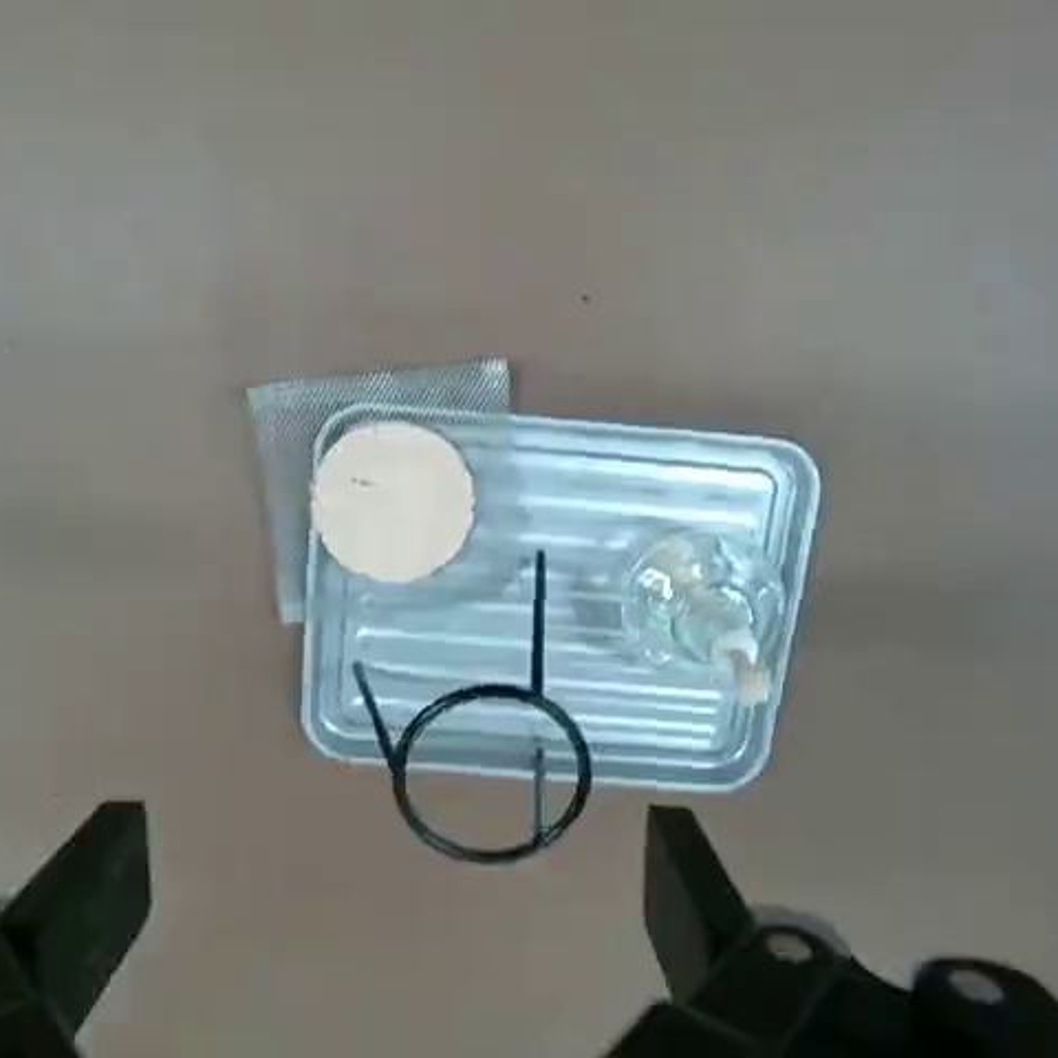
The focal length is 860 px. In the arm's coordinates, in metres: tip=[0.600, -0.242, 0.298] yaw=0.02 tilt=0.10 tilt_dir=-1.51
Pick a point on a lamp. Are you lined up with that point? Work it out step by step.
Lamp: at (693, 607)
Spot straight below the gripper: (439, 513)
Error right in the image ≈ 0.134 m
Error up in the image ≈ -0.054 m
Image right, in the arm's axes = (cos(yaw), sin(yaw)) = (cos(0.02), sin(0.02)) = (1.000, 0.020)
Image up, in the arm's axes = (-sin(yaw), cos(yaw)) = (-0.020, 1.000)
Move = error right × image right + error up × image up = 0.134 × (1.000, 0.020) + (-0.054) × (-0.020, 1.000) = (0.135, -0.051) m
New position = tip + move = (0.600, -0.242) + (0.135, -0.051) = (0.735, -0.293) m
Length of the move = √(0.135² + (-0.051)²) = 0.144 m
Lined up (within 0.02 m)? 0.144 ≥ 0.02, so no
